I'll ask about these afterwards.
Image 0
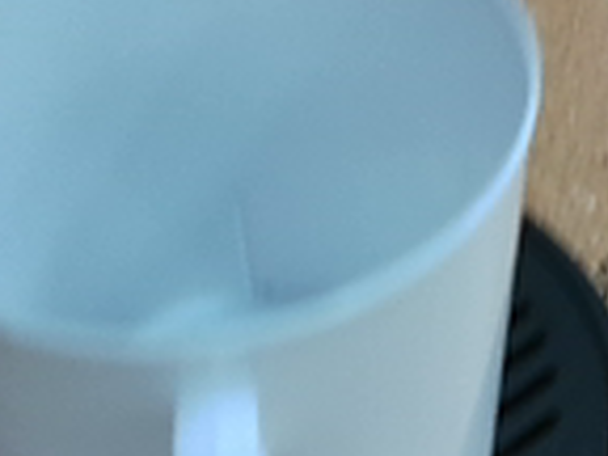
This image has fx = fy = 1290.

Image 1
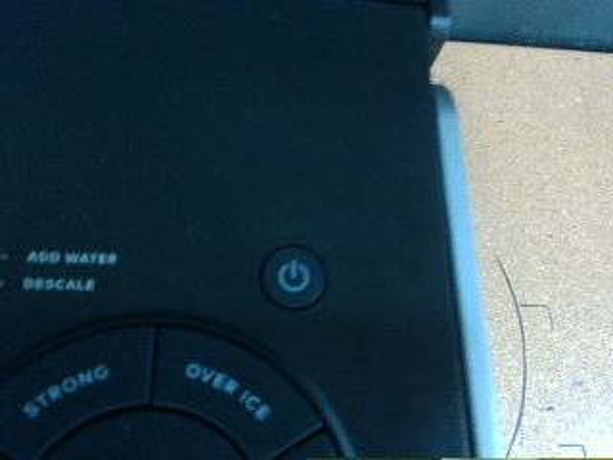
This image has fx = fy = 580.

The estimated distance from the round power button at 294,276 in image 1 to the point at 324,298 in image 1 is 0.3 in.
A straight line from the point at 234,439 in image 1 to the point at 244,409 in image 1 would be 0.2 in long.
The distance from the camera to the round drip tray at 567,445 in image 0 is 8.0 in.
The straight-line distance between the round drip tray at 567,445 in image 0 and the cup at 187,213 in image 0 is 2.8 in.
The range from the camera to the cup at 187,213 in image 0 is 7.6 in.
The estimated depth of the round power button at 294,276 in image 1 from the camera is 4.2 in.
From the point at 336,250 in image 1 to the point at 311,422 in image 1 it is 1.2 in.
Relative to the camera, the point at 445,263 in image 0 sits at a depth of 4.9 in.
